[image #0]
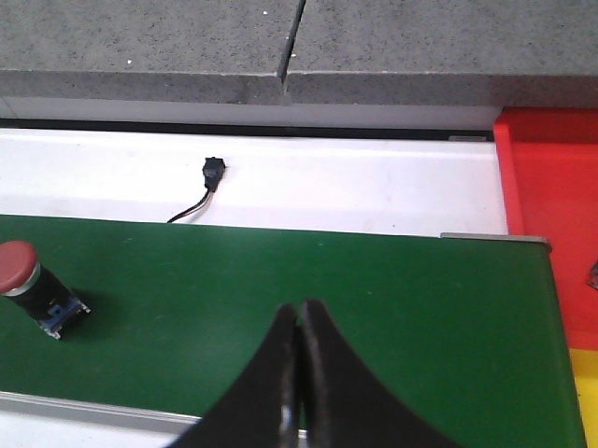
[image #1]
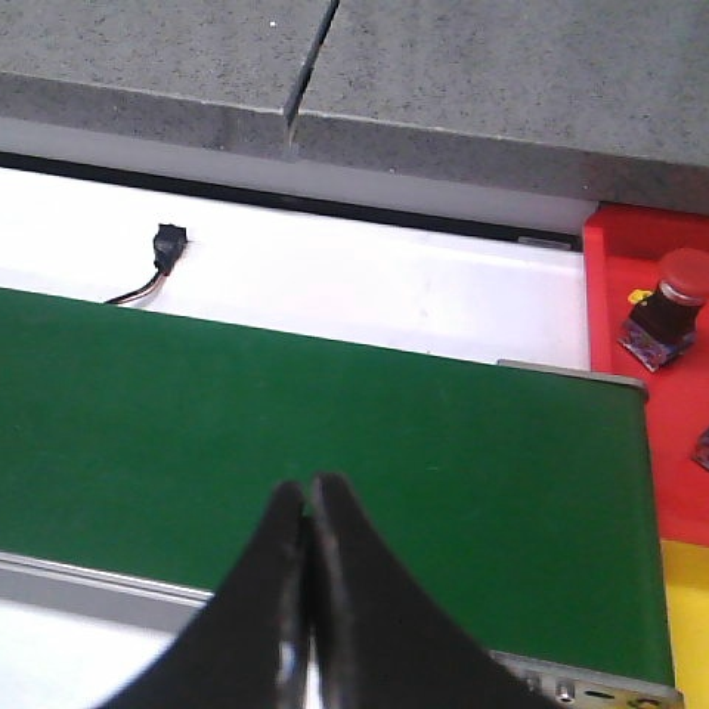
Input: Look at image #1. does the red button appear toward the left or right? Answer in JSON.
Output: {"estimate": "right"}
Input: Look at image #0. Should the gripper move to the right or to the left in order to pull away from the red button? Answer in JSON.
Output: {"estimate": "right"}
